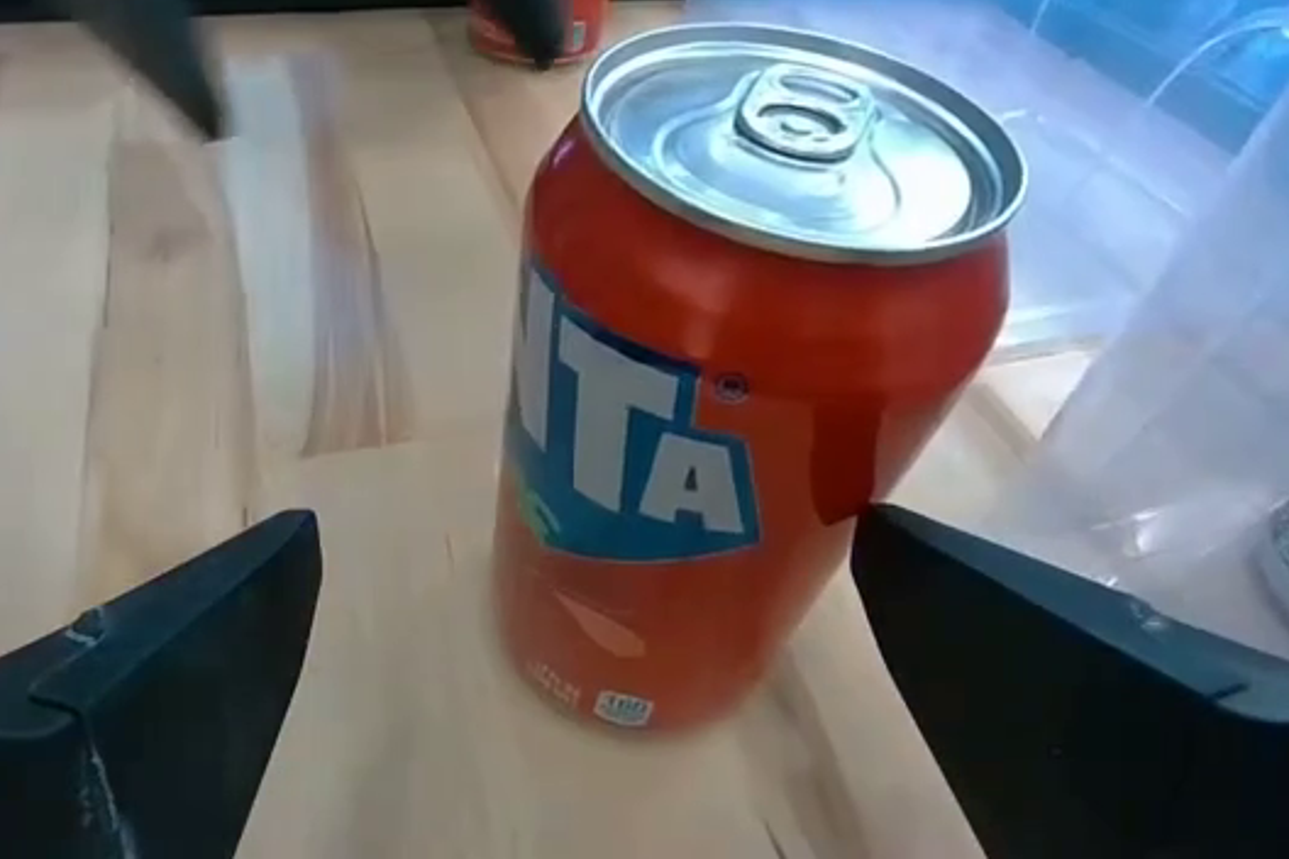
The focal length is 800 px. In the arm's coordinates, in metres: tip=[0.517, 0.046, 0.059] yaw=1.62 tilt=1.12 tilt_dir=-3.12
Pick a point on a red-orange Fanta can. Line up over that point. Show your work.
Red-orange Fanta can: at (775, 191)
Spot straight below the gripper: (556, 753)
Offset right in the image: about 0.016 m
Offset up in the image: about 0.021 m
Image right, in the arm's axes = (cos(yaw), sin(yaw)) = (cos(1.62), sin(1.62)) = (-0.049, 0.999)
Image up, in the arm's axes = (-sin(yaw), cos(yaw)) = (-0.999, -0.049)
Move = offset right * image right + offset up * image up = 0.016 * (-0.049, 0.999) + 0.021 * (-0.999, -0.049) = (-0.022, 0.015) m
New position = tip + move = (0.517, 0.046) + (-0.022, 0.015) = (0.495, 0.061) m
Length of the move = sqrt((-0.022)^2 + 0.015^2) = 0.027 m
Lined up before the move (within 0.02 m)? 0.027 >= 0.02, so no
